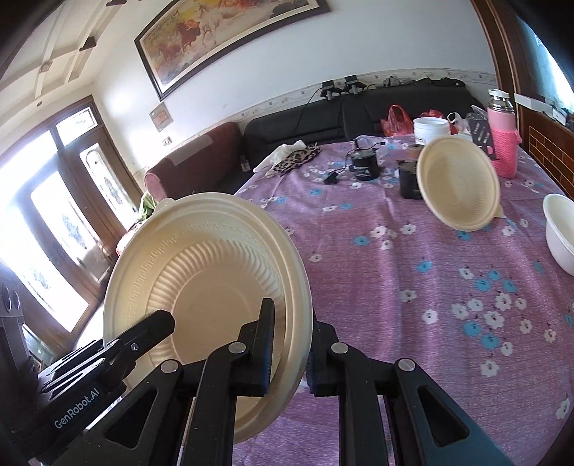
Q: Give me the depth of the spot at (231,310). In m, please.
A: 0.143 meters
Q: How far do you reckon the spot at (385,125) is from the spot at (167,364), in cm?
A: 129.3 centimeters
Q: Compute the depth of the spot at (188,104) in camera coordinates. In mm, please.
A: 1757 millimeters
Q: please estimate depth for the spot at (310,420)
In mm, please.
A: 154 millimeters
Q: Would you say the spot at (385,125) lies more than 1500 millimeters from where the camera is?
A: no
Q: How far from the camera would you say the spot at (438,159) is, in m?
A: 0.254 meters
